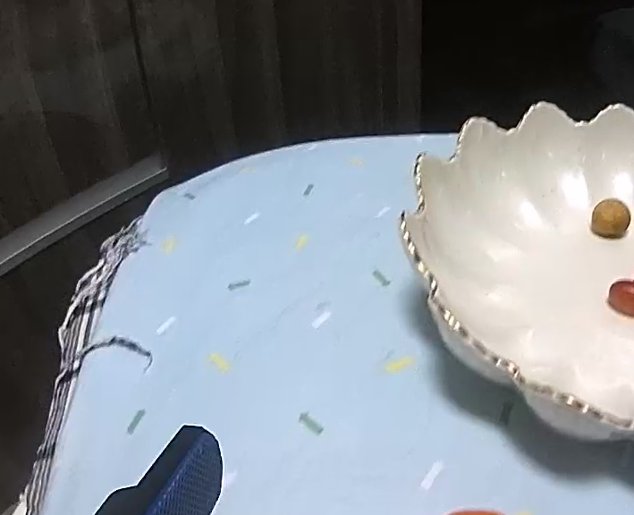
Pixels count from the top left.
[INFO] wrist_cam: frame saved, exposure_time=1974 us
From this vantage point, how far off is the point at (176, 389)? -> I'd estimate 11.3 inches.
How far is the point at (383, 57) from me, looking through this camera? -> It's about 30.6 inches away.
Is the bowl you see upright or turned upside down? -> The bowl is upright, with its open side facing up.
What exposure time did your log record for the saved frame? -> 1974 us
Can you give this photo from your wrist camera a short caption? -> Scalloped bowl on a pale blue table
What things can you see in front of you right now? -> I can see a white scalloped bowl holding two small roundish items, a light blue patterned table covering, some frayed checked fabric, a dark blue gripper finger, and part of an orange-red object at the bottom edge.
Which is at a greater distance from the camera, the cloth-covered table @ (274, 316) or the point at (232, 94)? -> The point at (232, 94) lies farther out.
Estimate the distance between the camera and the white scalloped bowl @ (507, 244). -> Approximately 13.2 inches.
